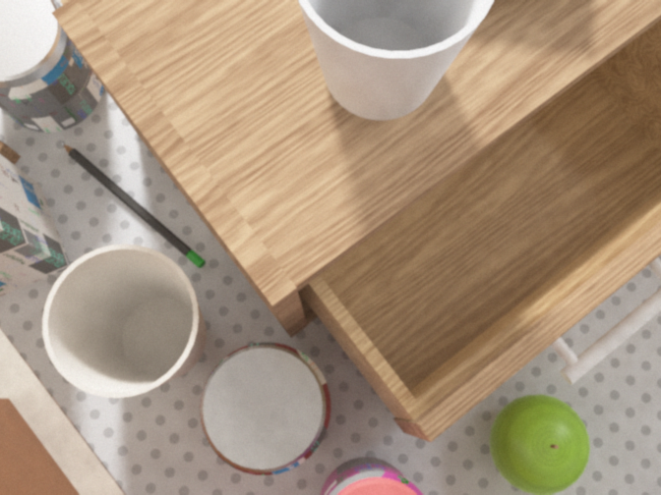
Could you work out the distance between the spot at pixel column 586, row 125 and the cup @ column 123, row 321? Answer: About 15.1 in, straight-line.
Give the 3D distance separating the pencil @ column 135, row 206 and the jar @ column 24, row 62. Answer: 5.0 in or so.
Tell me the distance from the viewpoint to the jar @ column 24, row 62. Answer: Estimated at 19.8 in.
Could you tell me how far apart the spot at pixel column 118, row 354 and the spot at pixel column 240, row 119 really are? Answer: About 8.9 in apart.
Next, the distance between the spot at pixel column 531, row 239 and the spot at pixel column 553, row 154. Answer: ~2.8 in
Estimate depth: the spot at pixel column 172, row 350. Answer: Somewhere near 21.7 in.
